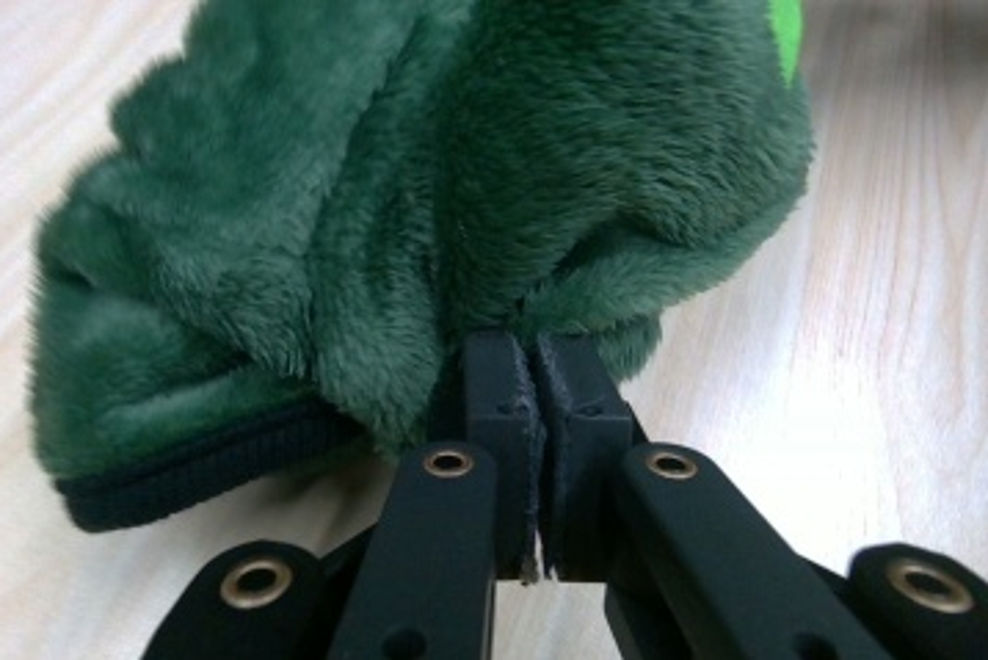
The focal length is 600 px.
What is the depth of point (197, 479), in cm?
9.1
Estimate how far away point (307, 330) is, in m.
0.10
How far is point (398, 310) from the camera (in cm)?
9.7
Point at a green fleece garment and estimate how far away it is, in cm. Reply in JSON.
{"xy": [401, 172], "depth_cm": 9.9}
